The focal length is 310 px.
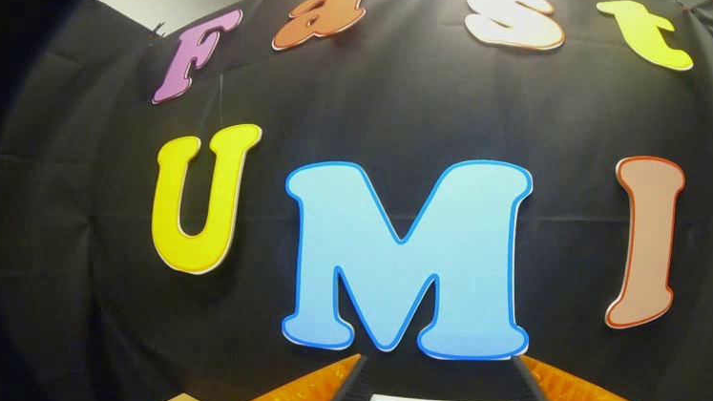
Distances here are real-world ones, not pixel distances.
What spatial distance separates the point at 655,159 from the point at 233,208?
0.702 m

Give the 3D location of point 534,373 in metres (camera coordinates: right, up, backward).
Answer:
(0.078, -0.092, -0.101)

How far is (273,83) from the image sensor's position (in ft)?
1.805

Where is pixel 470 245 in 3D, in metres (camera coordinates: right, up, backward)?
(0.142, -0.064, -0.357)

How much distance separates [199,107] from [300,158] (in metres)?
0.355

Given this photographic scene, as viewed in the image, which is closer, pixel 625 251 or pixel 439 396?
pixel 625 251

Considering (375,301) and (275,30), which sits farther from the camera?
(275,30)

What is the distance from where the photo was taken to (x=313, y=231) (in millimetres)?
437

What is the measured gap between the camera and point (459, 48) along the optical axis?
445 mm

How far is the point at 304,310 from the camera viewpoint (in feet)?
1.393

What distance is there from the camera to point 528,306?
32.8 centimetres

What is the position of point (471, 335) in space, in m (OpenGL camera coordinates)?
(0.143, -0.200, -0.337)

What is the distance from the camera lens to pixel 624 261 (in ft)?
0.972

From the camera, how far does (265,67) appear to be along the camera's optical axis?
0.574 m

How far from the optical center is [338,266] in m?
0.411

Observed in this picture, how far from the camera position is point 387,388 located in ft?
1.235

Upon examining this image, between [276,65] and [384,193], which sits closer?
[384,193]

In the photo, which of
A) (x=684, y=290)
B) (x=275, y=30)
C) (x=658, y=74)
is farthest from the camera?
(x=275, y=30)

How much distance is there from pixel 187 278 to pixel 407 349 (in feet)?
1.482

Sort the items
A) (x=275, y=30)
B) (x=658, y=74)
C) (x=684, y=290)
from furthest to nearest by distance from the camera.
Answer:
(x=275, y=30) > (x=658, y=74) > (x=684, y=290)

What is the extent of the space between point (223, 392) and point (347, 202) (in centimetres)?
56.4

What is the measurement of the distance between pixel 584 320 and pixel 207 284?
2.106 ft

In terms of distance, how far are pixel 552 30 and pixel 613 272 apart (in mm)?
511
